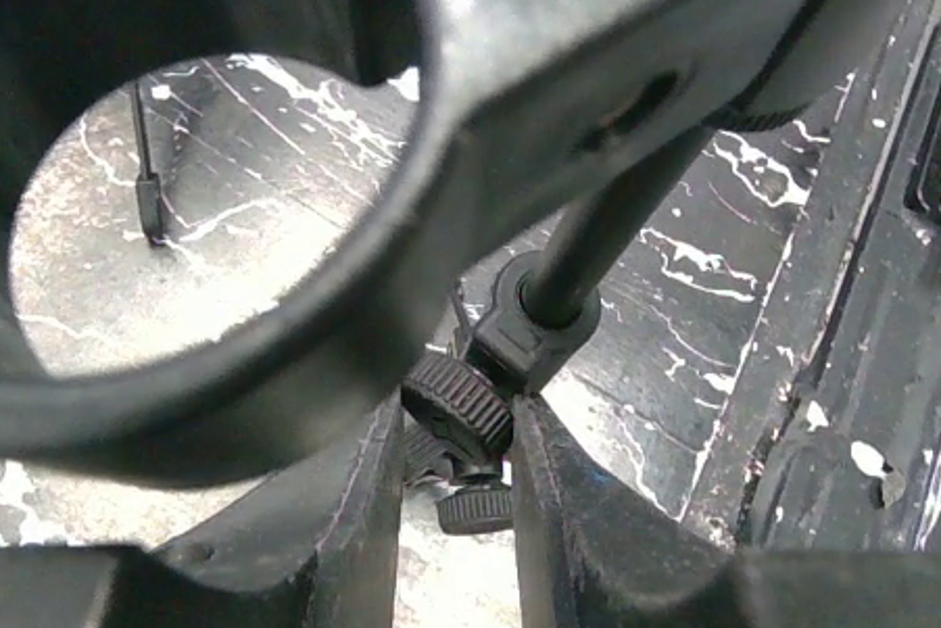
| jaw tip to the knurled knob at x=457, y=405 distance | 0.006 m |
